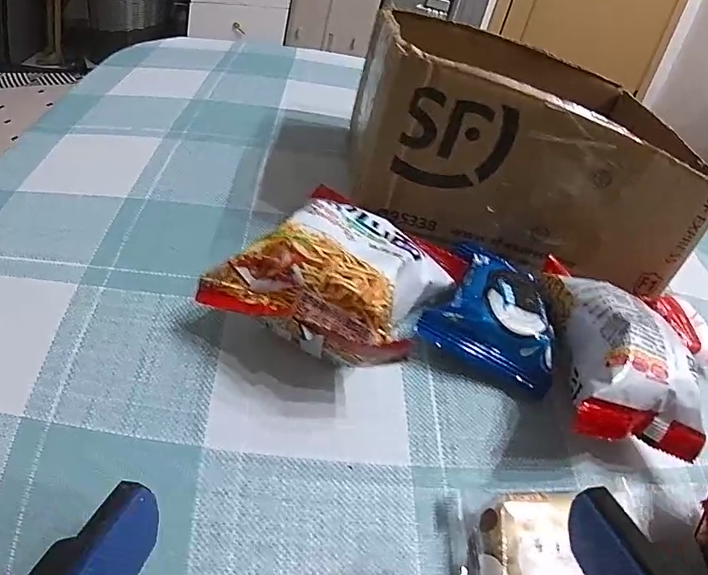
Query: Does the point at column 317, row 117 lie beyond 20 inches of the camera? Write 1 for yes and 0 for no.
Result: 0
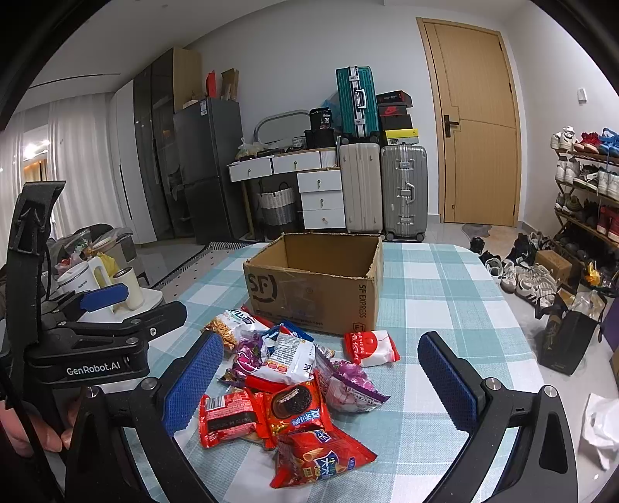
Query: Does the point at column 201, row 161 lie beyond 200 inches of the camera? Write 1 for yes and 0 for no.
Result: 0
